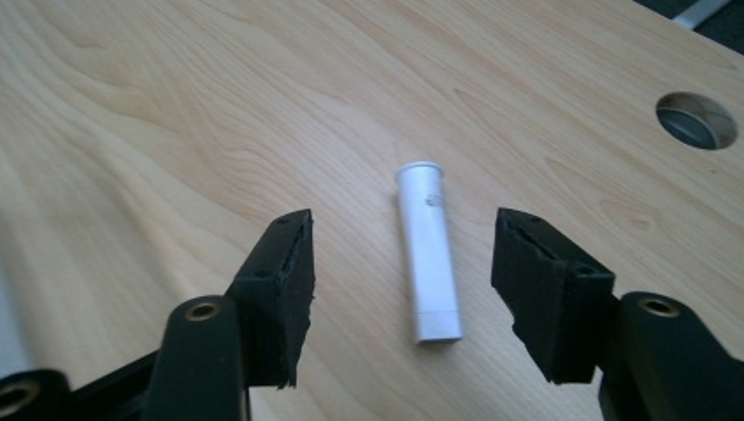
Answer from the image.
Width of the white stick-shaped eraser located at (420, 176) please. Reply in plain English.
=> 1.9cm wide.
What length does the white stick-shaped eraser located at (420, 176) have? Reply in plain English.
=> Estimated 8.8cm.
